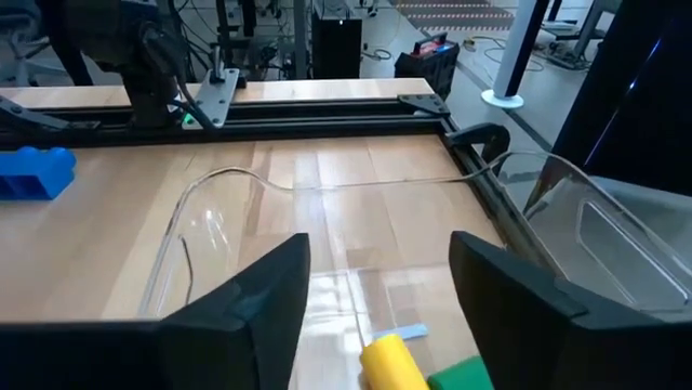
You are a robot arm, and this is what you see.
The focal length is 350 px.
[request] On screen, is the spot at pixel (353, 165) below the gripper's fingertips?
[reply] No.
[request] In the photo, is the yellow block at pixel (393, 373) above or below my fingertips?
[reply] The yellow block at pixel (393, 373) appears below the fingertips in the photo.
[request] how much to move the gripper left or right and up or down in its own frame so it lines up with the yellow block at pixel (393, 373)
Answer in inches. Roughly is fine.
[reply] The in-plane displacement from the gripper axis to the yellow block at pixel (393, 373) amounts to 1 inch to the right and 5 inches down.
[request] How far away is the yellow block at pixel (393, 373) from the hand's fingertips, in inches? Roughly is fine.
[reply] The gap from the gripper tips to the yellow block at pixel (393, 373) is around 5 inches.
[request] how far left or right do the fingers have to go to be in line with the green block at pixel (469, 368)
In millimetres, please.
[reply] The TCP must translate sideways to align with the green block at pixel (469, 368), by 62 millimetres to the right.
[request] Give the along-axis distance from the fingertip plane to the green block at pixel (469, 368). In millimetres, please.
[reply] The approach-axis offset between the TCP and the green block at pixel (469, 368) is 61 millimetres.
